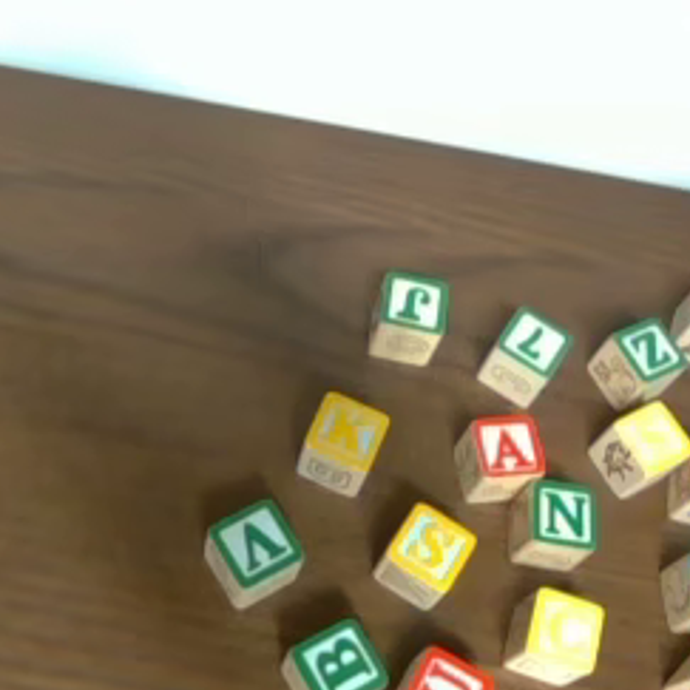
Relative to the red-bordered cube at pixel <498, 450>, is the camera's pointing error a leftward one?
Yes
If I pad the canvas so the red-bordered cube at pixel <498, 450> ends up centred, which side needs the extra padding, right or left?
Right
